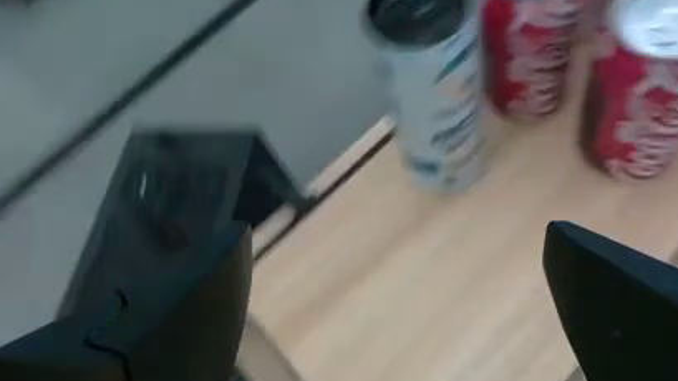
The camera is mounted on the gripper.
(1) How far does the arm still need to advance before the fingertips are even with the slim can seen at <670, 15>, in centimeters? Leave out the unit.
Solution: 18.7
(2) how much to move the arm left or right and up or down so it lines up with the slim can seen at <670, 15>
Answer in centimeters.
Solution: right by 15.5, up by 2.8
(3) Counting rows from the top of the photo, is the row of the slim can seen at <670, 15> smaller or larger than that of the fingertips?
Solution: smaller
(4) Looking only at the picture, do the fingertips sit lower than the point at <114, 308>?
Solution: no
